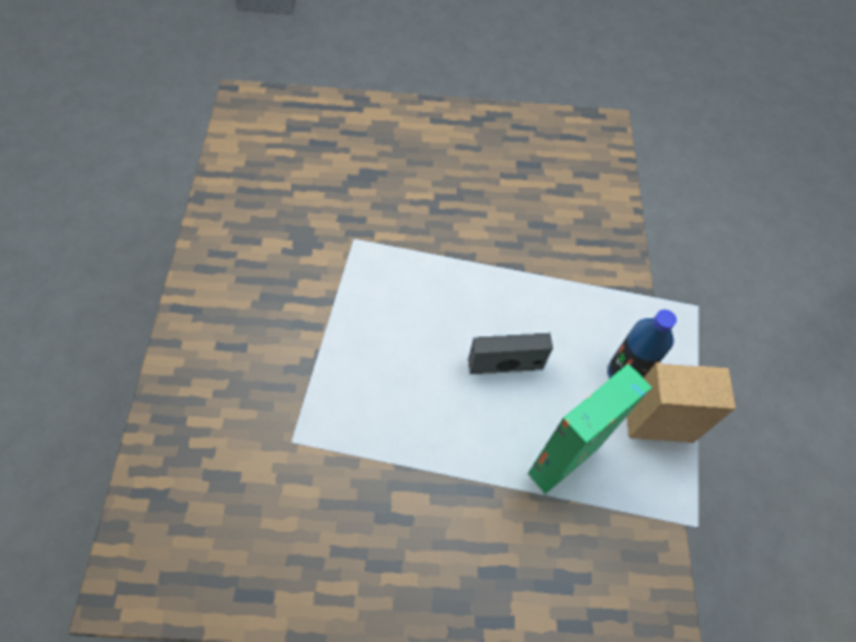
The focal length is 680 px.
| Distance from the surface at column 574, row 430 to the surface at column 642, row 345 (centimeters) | 24.3 |
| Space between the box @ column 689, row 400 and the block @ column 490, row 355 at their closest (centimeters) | 13.9 |
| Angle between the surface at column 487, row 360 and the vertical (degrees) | 1 |
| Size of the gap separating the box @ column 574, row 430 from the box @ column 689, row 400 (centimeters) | 5.1 |
